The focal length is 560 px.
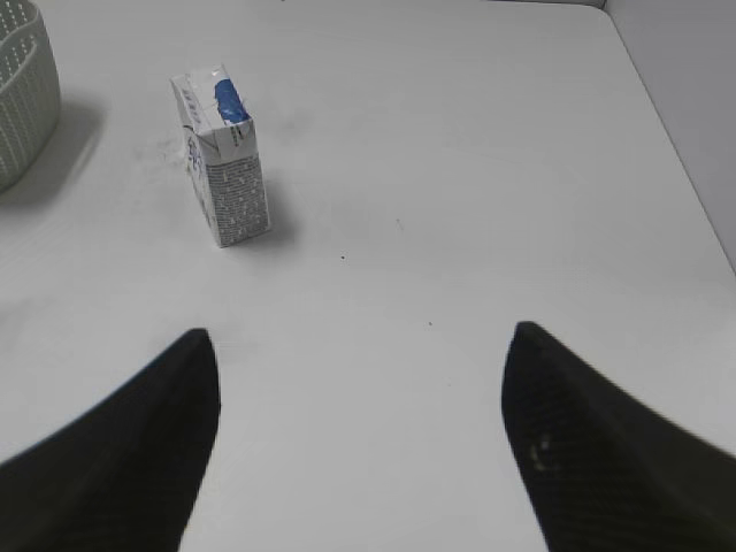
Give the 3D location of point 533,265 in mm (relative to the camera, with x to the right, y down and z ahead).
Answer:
(116, 7, 403)

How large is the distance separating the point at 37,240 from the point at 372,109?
28.3 cm

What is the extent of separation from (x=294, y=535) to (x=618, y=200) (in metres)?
0.337

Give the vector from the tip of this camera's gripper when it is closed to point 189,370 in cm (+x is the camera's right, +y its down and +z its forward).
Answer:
(-3.1, -0.5, -2.0)

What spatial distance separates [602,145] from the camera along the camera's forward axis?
1.592ft

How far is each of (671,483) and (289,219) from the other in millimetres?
371

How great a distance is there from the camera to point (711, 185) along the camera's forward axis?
444 mm

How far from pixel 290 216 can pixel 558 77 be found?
11.95 inches

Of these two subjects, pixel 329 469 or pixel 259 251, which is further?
pixel 259 251

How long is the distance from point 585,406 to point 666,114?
504mm

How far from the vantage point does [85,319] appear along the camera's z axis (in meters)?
0.362

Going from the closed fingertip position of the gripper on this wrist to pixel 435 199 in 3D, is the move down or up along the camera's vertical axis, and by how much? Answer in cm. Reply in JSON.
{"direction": "up", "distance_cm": 6.9}

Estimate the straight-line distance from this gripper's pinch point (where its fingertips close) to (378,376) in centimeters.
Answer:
22.9

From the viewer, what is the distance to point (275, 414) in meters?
0.328

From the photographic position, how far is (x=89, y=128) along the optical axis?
47.2cm

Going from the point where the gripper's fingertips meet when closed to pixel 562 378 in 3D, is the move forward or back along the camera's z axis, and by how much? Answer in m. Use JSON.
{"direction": "back", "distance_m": 0.027}

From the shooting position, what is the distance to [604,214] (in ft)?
1.432

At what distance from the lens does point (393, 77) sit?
53.3 centimetres

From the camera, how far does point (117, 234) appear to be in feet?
1.328

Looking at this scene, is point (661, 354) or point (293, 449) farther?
point (661, 354)

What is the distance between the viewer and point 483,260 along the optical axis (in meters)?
0.404

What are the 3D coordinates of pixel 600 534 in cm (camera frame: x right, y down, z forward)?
(3.2, 3.9, 8.0)

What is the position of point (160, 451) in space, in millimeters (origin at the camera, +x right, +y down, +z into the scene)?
(-33, 31, 90)

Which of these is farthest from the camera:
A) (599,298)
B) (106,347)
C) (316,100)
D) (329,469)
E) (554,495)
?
(316,100)

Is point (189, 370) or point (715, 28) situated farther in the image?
point (715, 28)

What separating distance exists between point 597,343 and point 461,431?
0.112 meters

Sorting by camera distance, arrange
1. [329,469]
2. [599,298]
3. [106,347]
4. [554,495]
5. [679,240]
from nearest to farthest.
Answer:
[554,495] → [329,469] → [106,347] → [599,298] → [679,240]
